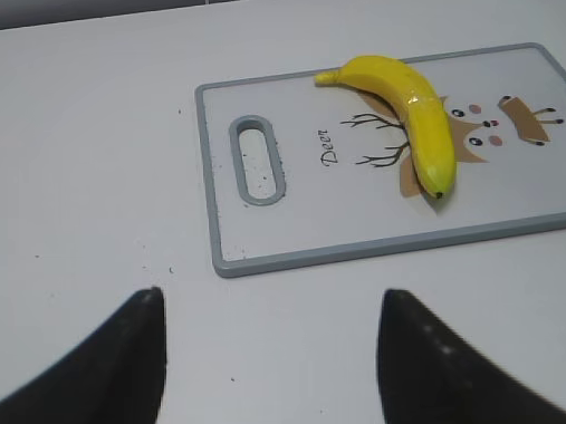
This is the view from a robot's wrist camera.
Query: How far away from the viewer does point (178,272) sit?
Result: ~416 millimetres.
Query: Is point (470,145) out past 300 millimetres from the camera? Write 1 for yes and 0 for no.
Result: 1
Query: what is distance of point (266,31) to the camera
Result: ~619 millimetres.
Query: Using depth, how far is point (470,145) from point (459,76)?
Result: ~101 millimetres.
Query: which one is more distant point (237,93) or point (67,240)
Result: Point (237,93).
